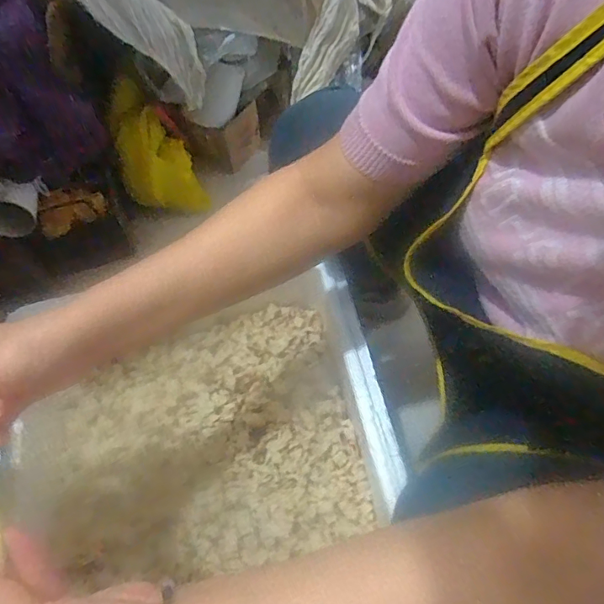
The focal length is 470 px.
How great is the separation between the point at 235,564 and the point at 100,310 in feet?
1.256

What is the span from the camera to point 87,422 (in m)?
0.630

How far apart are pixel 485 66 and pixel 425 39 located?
0.152 ft

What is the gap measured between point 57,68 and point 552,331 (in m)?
0.803

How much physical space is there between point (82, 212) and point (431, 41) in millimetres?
681

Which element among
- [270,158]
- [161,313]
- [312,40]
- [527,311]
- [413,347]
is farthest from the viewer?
[270,158]

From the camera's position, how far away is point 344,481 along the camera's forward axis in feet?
1.899

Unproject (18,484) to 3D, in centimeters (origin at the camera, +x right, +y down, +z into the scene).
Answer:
(-32.8, 21.1, 54.7)

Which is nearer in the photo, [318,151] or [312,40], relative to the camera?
[318,151]

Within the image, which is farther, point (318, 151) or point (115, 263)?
point (115, 263)

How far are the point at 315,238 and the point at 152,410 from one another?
37.5 centimetres

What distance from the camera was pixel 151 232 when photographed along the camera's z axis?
997 mm

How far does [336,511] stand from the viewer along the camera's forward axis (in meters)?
0.569

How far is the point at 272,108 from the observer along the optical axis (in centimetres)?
100.6

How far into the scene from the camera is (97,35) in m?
0.744

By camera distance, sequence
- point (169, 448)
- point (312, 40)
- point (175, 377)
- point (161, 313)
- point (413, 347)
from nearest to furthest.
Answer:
point (161, 313), point (169, 448), point (175, 377), point (312, 40), point (413, 347)

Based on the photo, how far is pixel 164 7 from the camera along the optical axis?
0.672m

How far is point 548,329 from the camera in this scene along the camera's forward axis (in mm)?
303

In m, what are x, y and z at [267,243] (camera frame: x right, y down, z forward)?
(-0.028, -0.048, 0.390)

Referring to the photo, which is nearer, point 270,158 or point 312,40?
point 312,40

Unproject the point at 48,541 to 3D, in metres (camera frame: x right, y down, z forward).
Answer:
(-0.282, 0.266, 0.526)

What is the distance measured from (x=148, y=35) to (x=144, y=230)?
400mm

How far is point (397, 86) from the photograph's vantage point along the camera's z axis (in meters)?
0.312
